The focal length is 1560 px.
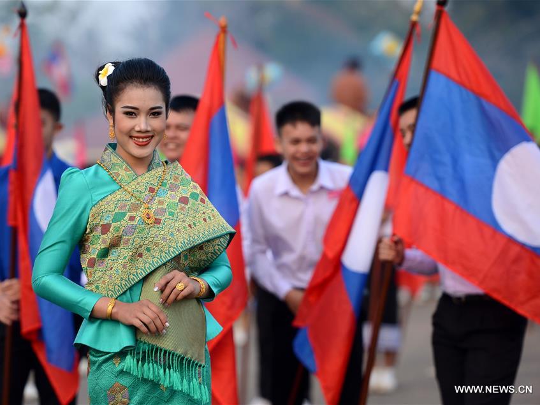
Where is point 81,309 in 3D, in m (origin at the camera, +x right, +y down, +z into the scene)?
(-0.63, 0.36, 5.21)

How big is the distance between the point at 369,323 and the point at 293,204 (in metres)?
6.85

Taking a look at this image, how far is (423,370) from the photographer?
15.5 metres

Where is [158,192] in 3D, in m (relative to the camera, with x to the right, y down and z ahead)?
(-0.39, -0.04, 5.49)

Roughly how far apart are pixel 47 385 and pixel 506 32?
57898 millimetres

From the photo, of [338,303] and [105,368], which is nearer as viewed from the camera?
[105,368]

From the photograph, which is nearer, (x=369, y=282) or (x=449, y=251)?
(x=449, y=251)

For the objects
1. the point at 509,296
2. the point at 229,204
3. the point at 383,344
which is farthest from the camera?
the point at 383,344

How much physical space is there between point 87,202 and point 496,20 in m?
61.6

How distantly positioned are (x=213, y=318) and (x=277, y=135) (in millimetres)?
4971

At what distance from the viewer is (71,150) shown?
44.8 m

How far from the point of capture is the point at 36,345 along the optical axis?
8575mm

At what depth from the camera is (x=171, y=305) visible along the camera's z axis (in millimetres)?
5370

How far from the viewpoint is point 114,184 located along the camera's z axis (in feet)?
18.0

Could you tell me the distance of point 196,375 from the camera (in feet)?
18.0

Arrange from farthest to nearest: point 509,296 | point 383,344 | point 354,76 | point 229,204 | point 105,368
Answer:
point 354,76 > point 383,344 > point 229,204 > point 509,296 > point 105,368

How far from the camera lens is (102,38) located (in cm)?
6186

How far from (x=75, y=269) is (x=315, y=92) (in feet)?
201

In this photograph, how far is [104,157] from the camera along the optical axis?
5592 millimetres

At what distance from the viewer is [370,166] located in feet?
29.6

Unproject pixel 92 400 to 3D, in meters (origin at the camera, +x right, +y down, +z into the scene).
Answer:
(-0.62, 0.69, 5.41)

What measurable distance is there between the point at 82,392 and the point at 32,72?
16.9 ft

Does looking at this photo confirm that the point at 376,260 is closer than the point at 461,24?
Yes
